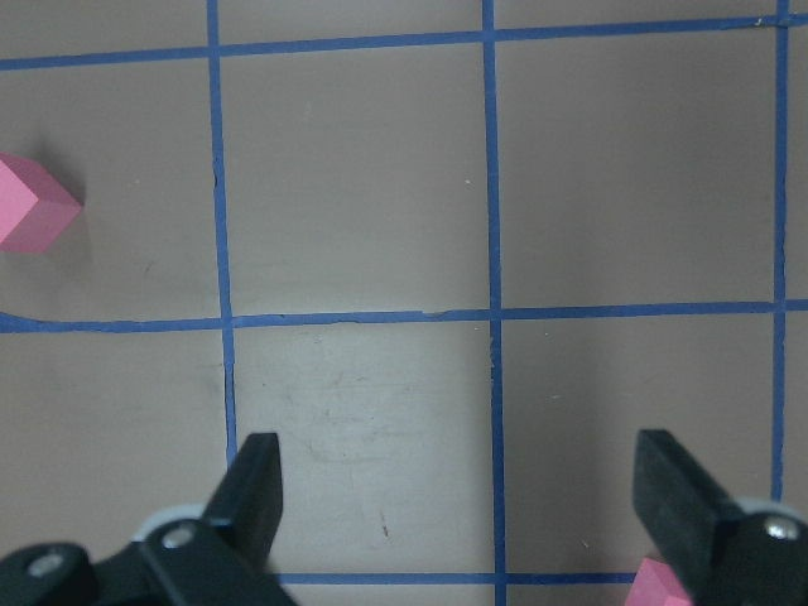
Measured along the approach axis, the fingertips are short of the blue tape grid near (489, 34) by 39 centimetres.
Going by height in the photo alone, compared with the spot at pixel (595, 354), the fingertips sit lower.
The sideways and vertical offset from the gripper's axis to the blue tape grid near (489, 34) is 4 centimetres right and 19 centimetres up.
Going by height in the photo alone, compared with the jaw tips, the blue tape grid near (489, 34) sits higher.
